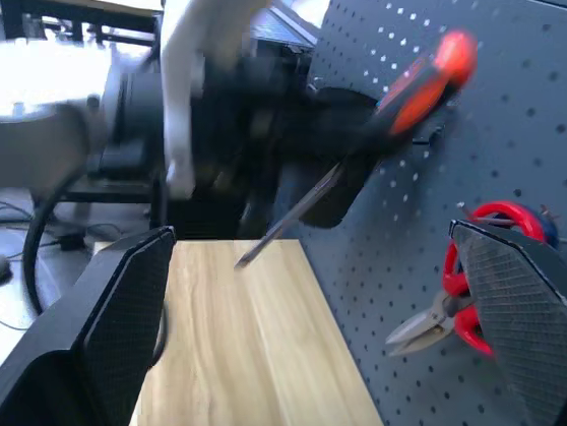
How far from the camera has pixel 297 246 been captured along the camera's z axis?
0.63m

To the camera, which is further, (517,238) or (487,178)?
(487,178)

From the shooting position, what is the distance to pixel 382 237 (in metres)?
0.42

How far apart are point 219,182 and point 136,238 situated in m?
0.10

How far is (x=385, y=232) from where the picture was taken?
0.41m

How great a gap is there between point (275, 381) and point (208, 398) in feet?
0.23

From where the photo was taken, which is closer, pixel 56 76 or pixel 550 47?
pixel 56 76

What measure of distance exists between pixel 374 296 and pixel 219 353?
0.18m

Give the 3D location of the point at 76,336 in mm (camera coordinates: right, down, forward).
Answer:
(-32, 19, 61)

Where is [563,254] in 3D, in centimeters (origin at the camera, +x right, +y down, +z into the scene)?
(16.6, 2.5, 23.8)

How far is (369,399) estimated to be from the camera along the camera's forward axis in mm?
430

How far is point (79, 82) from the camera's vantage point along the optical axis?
19.4cm

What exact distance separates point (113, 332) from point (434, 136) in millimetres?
329

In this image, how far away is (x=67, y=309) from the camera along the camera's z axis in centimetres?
6.7

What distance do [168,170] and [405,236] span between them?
0.891 feet

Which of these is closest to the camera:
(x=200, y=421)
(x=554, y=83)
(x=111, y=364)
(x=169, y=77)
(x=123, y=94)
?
(x=111, y=364)

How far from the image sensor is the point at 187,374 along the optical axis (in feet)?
1.34

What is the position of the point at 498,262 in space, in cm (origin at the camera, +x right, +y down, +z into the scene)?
(4.6, 1.1, 8.7)

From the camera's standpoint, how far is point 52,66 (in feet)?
0.65

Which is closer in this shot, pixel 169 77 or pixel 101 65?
pixel 169 77

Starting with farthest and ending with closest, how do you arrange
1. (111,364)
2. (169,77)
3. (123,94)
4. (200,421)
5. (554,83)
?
(200,421) > (554,83) > (123,94) > (169,77) > (111,364)

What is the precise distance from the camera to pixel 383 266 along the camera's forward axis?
41.6 cm

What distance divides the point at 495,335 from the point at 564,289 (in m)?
0.02
